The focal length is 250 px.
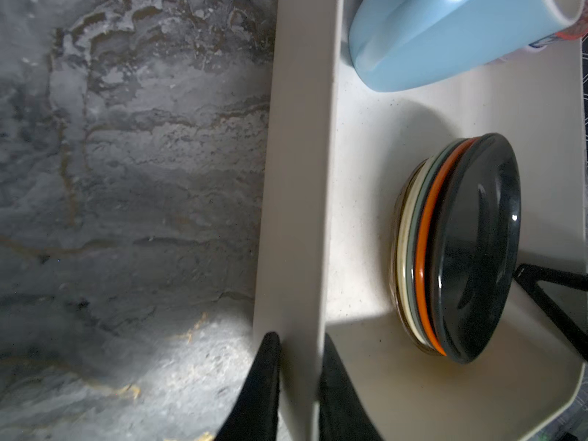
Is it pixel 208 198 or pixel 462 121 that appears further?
pixel 462 121

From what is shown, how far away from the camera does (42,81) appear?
103 mm

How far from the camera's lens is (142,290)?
4.79 inches

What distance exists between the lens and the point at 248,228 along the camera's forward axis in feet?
0.476

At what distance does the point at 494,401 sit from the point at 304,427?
0.142m

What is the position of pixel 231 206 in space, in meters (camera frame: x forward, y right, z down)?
(0.140, -0.035, -0.008)

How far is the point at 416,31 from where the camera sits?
107 mm

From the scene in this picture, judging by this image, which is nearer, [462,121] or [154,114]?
[154,114]

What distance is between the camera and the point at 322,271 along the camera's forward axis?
0.249 feet

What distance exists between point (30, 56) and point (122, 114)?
36 millimetres

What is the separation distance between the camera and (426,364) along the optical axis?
0.548 ft

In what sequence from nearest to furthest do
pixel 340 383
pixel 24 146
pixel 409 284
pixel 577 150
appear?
pixel 340 383, pixel 24 146, pixel 409 284, pixel 577 150

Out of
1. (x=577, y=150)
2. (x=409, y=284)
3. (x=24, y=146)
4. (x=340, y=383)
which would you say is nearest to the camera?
(x=340, y=383)

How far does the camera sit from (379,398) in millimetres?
139

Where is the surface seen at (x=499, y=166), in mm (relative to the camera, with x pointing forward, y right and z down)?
(172, 148, -36)

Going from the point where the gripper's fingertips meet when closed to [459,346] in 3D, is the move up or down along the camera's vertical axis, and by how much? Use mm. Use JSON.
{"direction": "down", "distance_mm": 28}

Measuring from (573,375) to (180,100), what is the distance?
31.5 cm

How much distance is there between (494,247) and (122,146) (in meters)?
0.246

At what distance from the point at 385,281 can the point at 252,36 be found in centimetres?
17.4

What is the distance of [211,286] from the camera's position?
0.447 ft

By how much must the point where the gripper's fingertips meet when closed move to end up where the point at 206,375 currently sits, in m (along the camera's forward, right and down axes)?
(0.039, -0.047, 0.030)

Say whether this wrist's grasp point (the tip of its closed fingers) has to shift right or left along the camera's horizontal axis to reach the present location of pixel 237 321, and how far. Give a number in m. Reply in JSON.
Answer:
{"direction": "left", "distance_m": 0.033}

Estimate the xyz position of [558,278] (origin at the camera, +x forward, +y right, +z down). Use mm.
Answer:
(195, 212, 43)

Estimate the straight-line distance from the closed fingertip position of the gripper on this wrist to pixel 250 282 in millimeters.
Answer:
57

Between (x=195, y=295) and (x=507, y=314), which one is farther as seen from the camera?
(x=507, y=314)

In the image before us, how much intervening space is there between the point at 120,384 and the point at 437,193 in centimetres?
18.9

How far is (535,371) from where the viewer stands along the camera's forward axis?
0.180 metres
